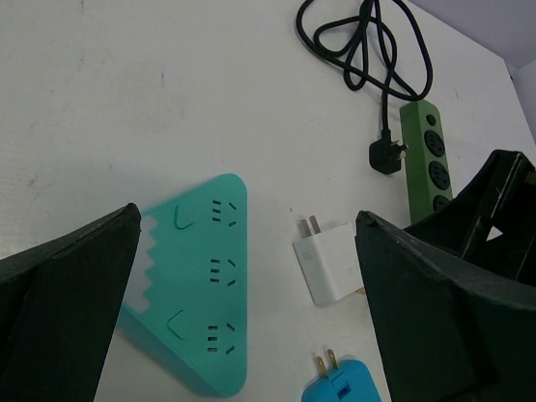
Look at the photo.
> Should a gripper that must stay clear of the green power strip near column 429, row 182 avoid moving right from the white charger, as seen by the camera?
Yes.
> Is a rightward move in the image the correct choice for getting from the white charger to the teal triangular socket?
No.
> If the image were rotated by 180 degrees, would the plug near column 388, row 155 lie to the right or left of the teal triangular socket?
Left.
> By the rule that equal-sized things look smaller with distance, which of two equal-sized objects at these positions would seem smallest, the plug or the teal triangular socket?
The plug.
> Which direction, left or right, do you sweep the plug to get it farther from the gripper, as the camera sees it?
Right.
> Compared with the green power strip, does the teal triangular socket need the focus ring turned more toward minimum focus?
Yes.
